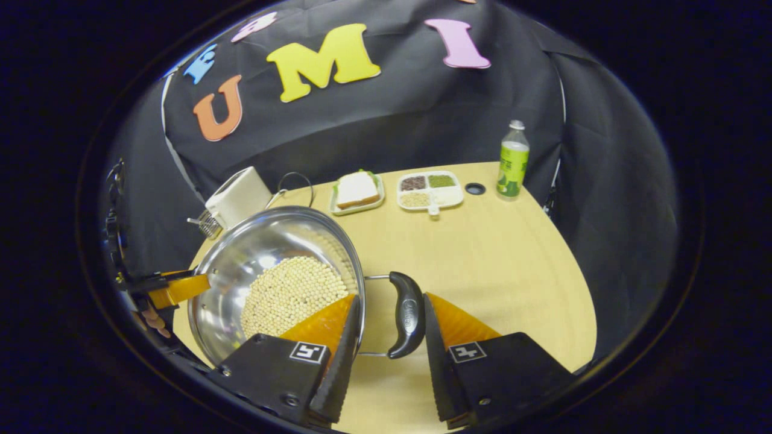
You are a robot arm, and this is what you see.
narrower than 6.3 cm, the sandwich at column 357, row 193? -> No
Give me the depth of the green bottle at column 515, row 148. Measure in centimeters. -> About 31.3 cm
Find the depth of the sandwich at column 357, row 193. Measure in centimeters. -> About 50.2 cm
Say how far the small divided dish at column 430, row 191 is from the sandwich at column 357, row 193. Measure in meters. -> About 0.187 m
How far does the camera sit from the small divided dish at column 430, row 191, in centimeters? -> About 48.3 cm
